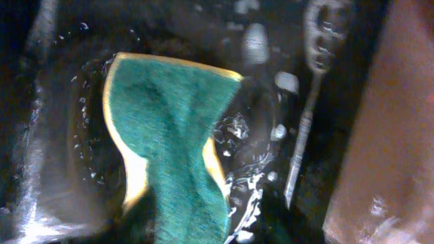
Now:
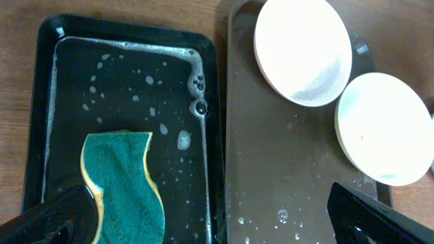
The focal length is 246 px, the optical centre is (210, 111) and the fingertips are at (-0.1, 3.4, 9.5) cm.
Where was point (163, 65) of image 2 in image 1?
out of view
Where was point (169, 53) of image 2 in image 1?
out of view
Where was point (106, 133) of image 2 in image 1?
[156, 60]
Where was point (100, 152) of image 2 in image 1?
[141, 98]
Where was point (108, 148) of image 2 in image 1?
[157, 92]
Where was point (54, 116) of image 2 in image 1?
out of view
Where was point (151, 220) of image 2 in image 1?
[207, 216]
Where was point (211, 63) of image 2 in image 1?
out of view
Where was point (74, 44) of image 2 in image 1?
out of view
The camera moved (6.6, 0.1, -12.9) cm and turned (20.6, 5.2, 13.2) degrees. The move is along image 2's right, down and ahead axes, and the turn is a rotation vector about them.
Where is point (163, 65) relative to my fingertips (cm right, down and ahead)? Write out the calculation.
Same point in image 1: out of view, so can't triangulate
Depth ≈ 31.5 cm
Right of the camera = (x − centre x) × depth ÷ focal length = (163 − 210) × 31.5 ÷ 246 = -6.0 cm
Down from the camera = (y − centre y) × depth ÷ focal length = (65 − 111) × 31.5 ÷ 246 = -5.9 cm
Offset = (right, down, depth) − fingertips = (-6.0, -5.9, 31.5) − (-0.1, 3.4, 9.5) = (-5.9, -9.3, 22.0) cm
Between the fingers? no
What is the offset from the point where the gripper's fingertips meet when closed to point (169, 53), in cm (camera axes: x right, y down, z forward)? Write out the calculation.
Same point in image 1: out of view, so can't triangulate
Depth ≈ 32.1 cm
Right of the camera = (x − centre x) × depth ÷ focal length = (169 − 210) × 32.1 ÷ 246 = -5.4 cm
Down from the camera = (y − centre y) × depth ÷ focal length = (53 − 111) × 32.1 ÷ 246 = -7.6 cm
Offset = (right, down, depth) − fingertips = (-5.4, -7.6, 32.1) − (-0.1, 3.4, 9.5) = (-5.3, -11.0, 22.6) cm
Between the fingers? no
